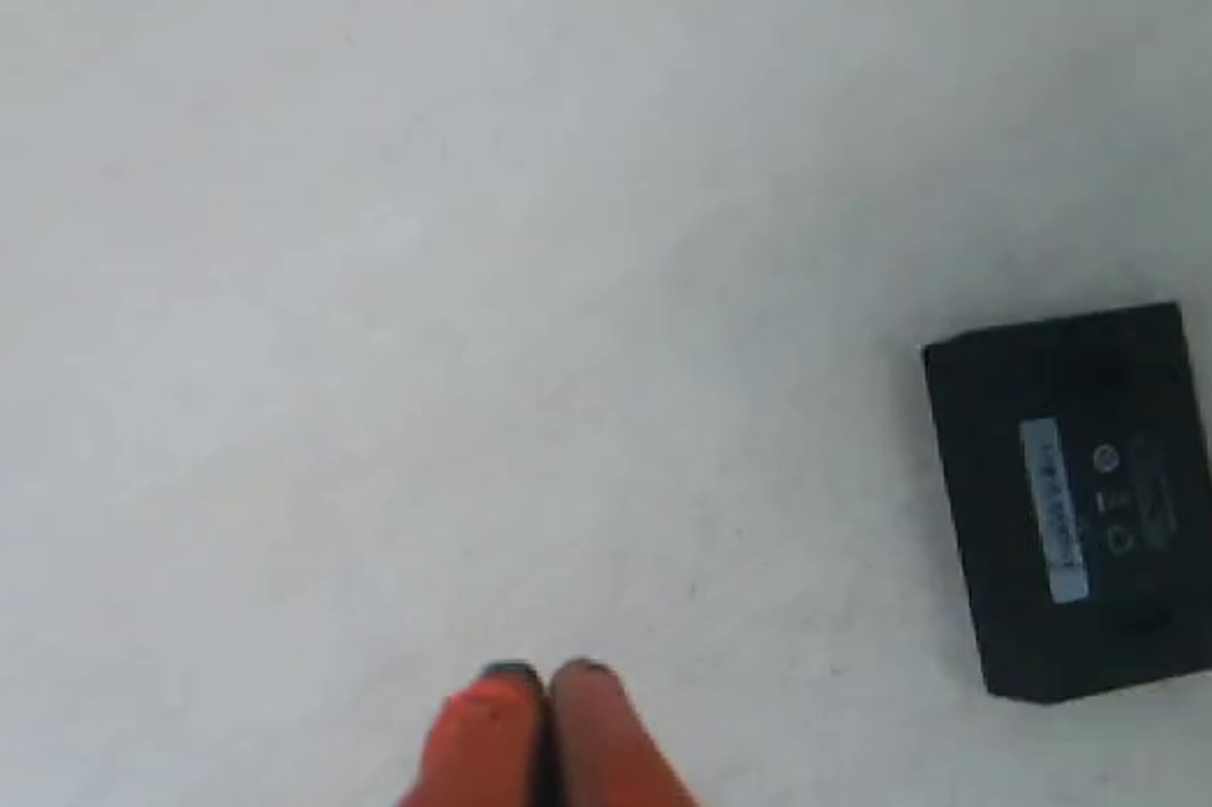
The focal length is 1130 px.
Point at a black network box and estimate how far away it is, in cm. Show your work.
Pixel: (1088, 505)
Opposite edges: (1049, 320), (1121, 687)
Size in the image = sqrt((1121 - 1049)^2 + (687 - 320)^2) = 374 px
Physical size ≈ 8.1 cm
Distance = focal length * physical size / size in the image = 1130 * 8.1 / 374 = 24.5 cm
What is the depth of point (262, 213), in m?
0.24
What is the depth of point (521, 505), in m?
0.25
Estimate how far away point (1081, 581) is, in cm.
24.7
